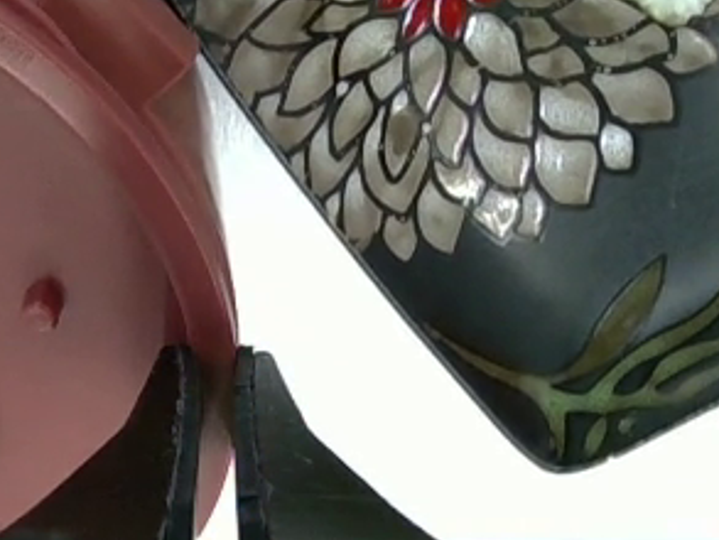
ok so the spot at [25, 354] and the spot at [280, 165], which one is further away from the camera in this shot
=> spot at [280, 165]
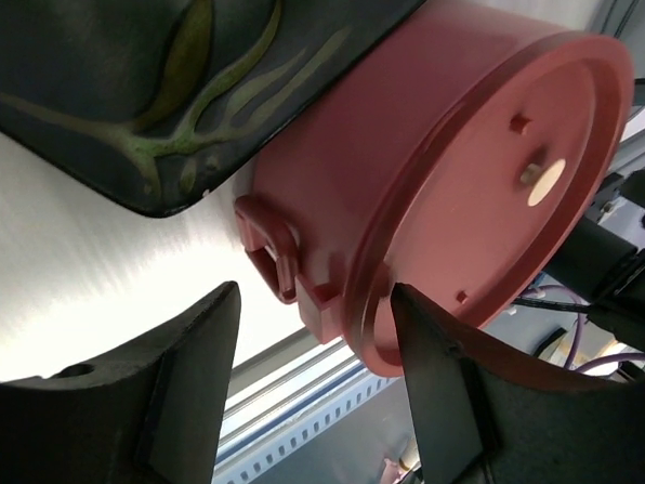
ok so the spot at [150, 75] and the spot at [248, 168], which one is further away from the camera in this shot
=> spot at [248, 168]
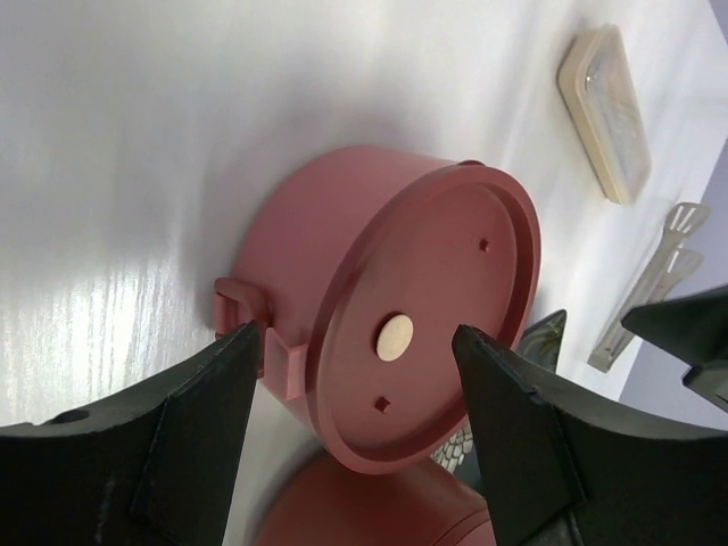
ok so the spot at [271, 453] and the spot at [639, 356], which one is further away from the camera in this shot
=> spot at [639, 356]
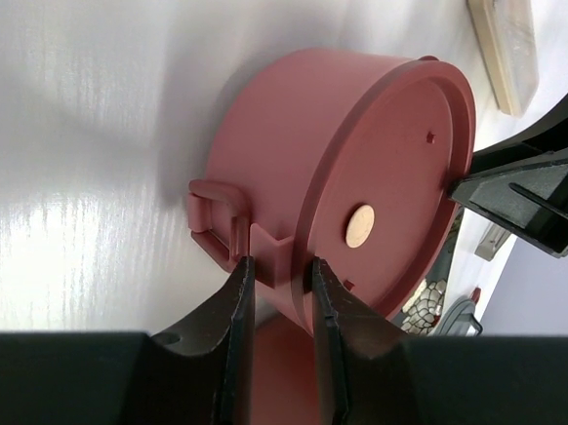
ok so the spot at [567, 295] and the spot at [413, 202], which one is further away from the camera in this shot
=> spot at [567, 295]
